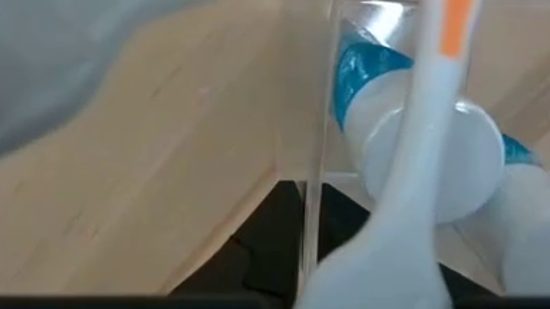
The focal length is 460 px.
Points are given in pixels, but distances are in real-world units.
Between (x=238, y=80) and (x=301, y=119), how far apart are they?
0.027 meters

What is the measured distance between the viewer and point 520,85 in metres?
0.178

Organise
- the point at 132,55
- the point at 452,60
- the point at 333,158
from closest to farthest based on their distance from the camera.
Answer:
the point at 452,60
the point at 132,55
the point at 333,158

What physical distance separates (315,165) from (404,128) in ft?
0.345

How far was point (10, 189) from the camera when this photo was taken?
15.8 centimetres

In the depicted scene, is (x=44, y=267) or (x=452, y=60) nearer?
(x=452, y=60)

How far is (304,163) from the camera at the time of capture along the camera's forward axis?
17.4cm

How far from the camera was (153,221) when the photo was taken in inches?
6.72

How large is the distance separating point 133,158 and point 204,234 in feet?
0.131

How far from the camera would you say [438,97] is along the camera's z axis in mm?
68

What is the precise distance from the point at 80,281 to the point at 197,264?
44 millimetres

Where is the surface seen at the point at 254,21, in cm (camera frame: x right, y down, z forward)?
(-0.7, -4.5, 15.3)

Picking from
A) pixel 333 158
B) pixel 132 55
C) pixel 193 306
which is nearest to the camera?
pixel 193 306

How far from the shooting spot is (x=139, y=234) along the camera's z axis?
0.563ft

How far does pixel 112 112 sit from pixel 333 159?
81 millimetres

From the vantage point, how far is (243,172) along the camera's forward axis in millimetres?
171

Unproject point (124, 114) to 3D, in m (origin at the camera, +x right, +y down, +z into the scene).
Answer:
(-0.052, -0.014, 0.156)

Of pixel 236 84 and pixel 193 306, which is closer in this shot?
pixel 193 306

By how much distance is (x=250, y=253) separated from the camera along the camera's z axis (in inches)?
2.81

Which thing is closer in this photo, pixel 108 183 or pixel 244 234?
pixel 244 234

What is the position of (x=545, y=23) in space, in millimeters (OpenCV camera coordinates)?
(102, -50, 172)

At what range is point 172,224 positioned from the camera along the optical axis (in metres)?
0.172

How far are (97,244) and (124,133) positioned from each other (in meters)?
0.044
